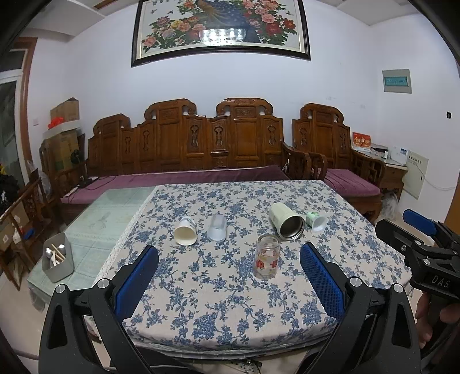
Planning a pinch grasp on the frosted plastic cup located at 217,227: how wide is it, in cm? About 5.6 cm
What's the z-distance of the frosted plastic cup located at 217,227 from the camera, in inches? About 21.1 in
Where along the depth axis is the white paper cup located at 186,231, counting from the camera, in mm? About 514 mm
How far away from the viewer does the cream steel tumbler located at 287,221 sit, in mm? About 545 mm
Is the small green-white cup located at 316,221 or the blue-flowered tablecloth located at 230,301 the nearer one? The blue-flowered tablecloth
